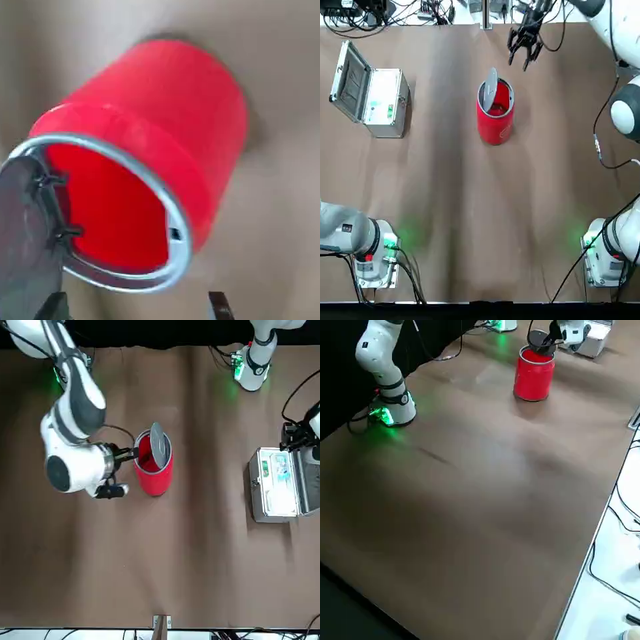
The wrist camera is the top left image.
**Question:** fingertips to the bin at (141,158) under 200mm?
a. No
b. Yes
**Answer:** b

